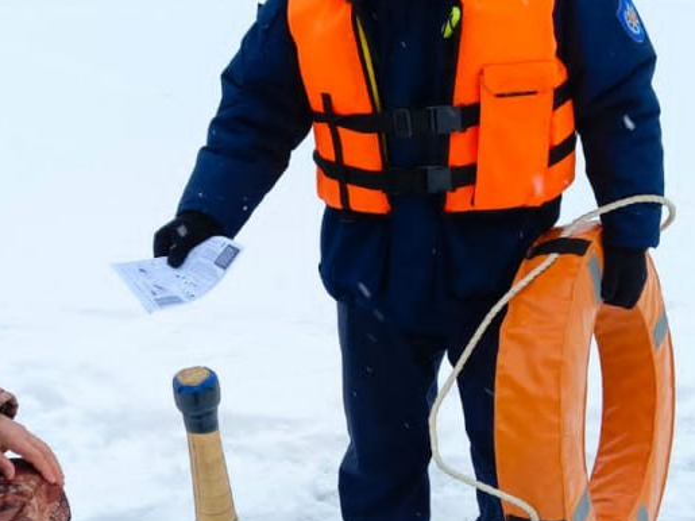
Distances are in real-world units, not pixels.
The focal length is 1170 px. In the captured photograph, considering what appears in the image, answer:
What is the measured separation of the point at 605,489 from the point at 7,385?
1.95 metres

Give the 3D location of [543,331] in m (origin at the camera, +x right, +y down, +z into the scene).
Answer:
(0.34, 0.13, 2.11)

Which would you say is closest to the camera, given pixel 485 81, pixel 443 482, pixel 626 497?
pixel 485 81

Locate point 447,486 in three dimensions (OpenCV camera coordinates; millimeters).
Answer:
(269, 615, 3210)

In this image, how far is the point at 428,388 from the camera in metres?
2.56

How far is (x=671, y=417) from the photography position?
8.59 ft

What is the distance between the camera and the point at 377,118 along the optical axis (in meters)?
2.24

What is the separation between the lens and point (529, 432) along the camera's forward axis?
6.84 ft

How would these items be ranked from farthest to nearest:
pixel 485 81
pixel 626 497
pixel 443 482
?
pixel 443 482
pixel 626 497
pixel 485 81

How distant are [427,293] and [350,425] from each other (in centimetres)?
41

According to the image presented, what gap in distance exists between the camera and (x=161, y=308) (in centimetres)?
208

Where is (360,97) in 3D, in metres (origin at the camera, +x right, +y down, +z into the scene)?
(0.03, -0.31, 2.24)

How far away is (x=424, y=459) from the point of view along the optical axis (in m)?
2.59

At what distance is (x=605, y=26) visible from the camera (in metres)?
2.14

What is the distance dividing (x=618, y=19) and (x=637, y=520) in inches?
39.9

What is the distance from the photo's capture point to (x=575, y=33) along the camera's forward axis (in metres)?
2.15

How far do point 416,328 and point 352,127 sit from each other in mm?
434

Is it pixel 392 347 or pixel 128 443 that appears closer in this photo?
pixel 392 347

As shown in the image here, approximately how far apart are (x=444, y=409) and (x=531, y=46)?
170 cm

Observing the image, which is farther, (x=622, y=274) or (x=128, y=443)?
(x=128, y=443)

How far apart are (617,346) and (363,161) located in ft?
2.44

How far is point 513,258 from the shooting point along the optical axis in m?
2.34
